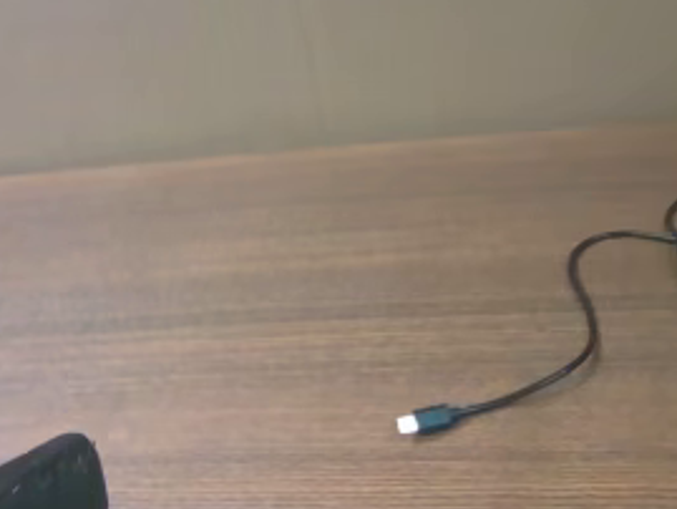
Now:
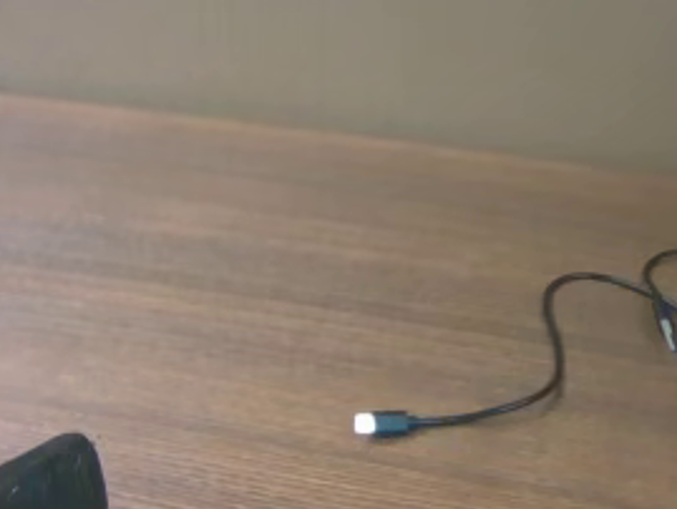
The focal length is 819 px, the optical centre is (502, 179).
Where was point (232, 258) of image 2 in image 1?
[258, 287]
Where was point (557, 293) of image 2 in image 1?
[581, 258]
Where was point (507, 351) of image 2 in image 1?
[539, 325]
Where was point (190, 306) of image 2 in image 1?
[223, 342]
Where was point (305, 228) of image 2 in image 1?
[325, 244]
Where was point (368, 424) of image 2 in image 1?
[411, 424]
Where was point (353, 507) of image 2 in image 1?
[409, 507]
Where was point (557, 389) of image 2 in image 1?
[594, 353]
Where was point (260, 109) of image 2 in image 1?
[264, 137]
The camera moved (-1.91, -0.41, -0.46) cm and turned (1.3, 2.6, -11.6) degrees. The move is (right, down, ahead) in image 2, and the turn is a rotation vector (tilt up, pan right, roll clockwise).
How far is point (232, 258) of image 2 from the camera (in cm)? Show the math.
Same point in image 1: (258, 287)
Lens distortion: small
Corrected for the turn = (258, 287) rotated by (-1.3, -2.6, 11.6) degrees = (197, 252)
Parallax in x = 197 − 232 = -35 px
Pixels from centre = 197 − 502 = -305 px
Depth = (focal length × move right − pixels from centre × move ahead) / parallax = (819 × (-1.91) − (-305) × (-0.46)) / (-35) = (-1564.29 − 140.3) / (-35) = -1704.59 / (-35) = 48.7 cm
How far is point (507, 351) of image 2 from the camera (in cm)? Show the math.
Same point in image 1: (539, 325)
Lens distortion: small
Corrected for the turn = (539, 325) rotated by (-1.3, -2.6, 11.6) degrees = (470, 345)
Parallax in x = 470 − 507 = -37 px
Pixels from centre = 470 − 502 = -32 px
Depth = (focal length × move right − pixels from centre × move ahead) / parallax = (819 × (-1.91) − (-32) × (-0.46)) / (-37) = (-1564.29 − 14.72) / (-37) = -1579.01 / (-37) = 42.7 cm
